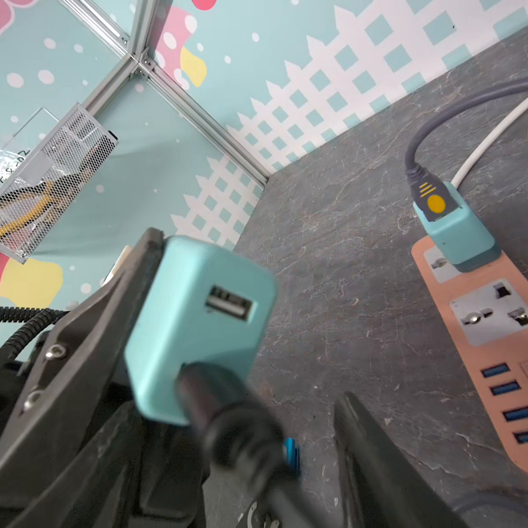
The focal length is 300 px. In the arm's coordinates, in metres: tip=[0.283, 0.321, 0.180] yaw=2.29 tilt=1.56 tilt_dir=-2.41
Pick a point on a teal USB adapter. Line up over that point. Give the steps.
Teal USB adapter: at (196, 320)
Spot straight below the gripper: (234, 424)
Error right in the image ≈ 0.030 m (measured parallel to the ground, though from here the point appears left of the landing spot)
Error up in the image ≈ -0.009 m (measured parallel to the ground, though from here the point appears above the landing spot)
Image right, in the arm's axes = (cos(yaw), sin(yaw)) = (cos(2.29), sin(2.29)) = (-0.659, 0.752)
Image up, in the arm's axes = (-sin(yaw), cos(yaw)) = (-0.752, -0.659)
Move = error right × image right + error up × image up = 0.030 × (-0.659, 0.752) + (-0.009) × (-0.752, -0.659) = (-0.013, 0.028) m
Target = tip + move = (0.283, 0.321) + (-0.013, 0.028) = (0.270, 0.349) m
Distance to move = √((-0.013)² + 0.028²) = 0.031 m
Lined up before the move (within 0.02 m)? 0.031 ≥ 0.02, so no
